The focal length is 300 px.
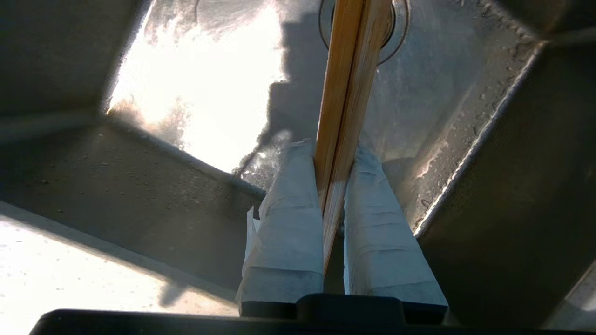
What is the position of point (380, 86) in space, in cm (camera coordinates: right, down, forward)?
(11.1, -11.2, 40.8)

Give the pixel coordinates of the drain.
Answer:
[396,33]

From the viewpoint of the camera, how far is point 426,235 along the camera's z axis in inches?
17.56

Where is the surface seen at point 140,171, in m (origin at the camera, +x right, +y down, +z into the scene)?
(-0.171, 0.003, 0.321)

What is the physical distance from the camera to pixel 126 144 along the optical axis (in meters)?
0.352

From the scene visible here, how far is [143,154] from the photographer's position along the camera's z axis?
35.7cm

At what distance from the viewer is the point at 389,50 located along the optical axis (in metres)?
0.398

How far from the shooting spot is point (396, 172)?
43.7cm

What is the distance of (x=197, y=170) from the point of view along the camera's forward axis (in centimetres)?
39.0

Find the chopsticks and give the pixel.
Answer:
(347, 88)

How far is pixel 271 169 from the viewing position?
41.9 cm

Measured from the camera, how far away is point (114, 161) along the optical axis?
1.018 feet
